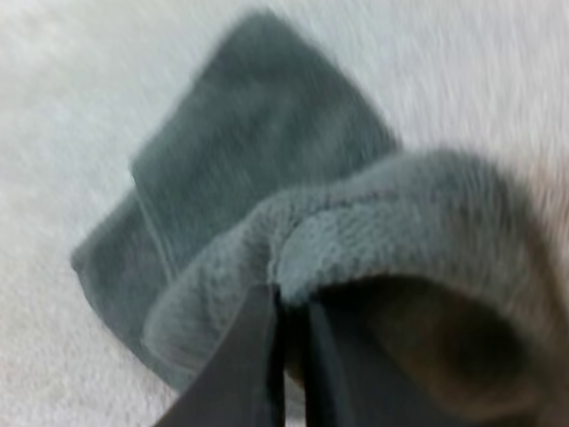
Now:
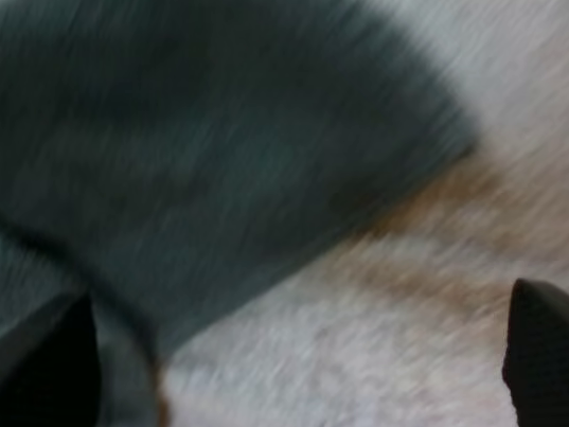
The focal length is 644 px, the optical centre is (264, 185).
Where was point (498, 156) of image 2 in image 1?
out of view
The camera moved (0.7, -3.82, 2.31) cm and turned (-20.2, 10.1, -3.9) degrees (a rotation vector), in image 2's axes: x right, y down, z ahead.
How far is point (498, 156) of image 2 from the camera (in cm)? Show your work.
Match in image 1: out of view, so can't triangulate
Depth by eye ≈ 21.4 cm
